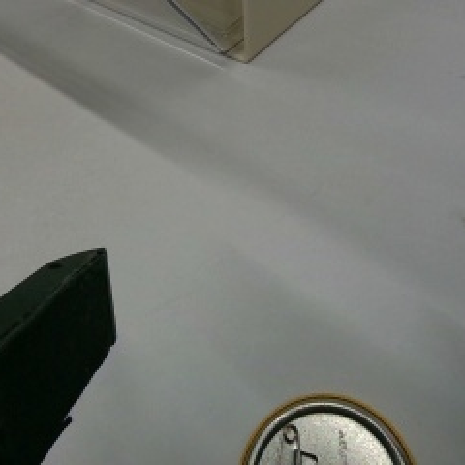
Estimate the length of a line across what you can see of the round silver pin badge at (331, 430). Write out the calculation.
Real size ≈ 3.5 cm
Edges: (256, 430), (394, 430)
Apparent size = 394 - 256 = 138 px
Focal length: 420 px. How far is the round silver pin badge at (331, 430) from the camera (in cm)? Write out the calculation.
Distance from the camera = focal length * real size / apparent size = 420 * 3.5 / 138 = 10.7 cm
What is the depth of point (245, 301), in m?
0.13
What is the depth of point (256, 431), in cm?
11.2
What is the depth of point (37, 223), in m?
0.16
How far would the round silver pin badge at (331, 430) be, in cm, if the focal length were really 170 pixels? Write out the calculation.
Distance from the camera = focal length * real size / apparent size = 170 * 3.5 / 138 = 4.3 cm
